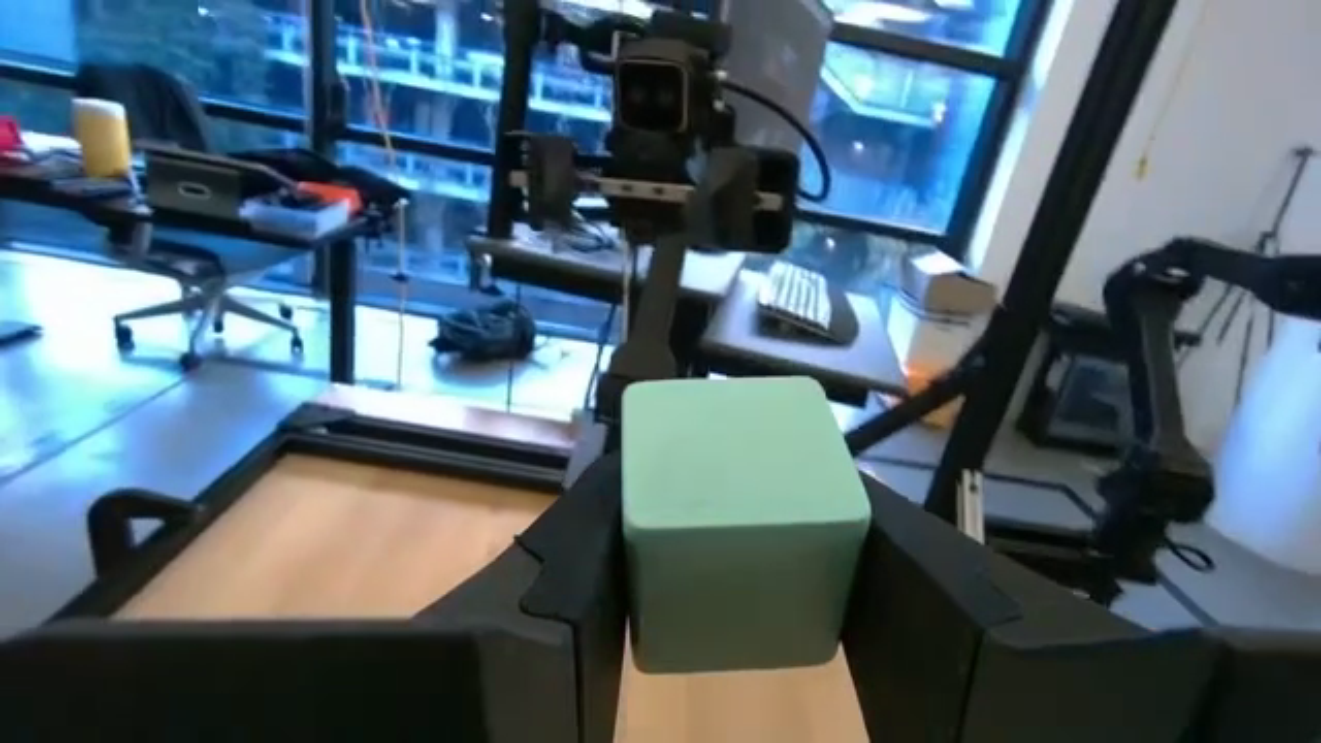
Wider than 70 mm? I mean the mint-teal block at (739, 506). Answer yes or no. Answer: No.
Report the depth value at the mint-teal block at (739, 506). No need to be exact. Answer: Around 82 mm.
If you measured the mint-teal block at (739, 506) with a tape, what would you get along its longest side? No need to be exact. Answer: Around 42 mm.
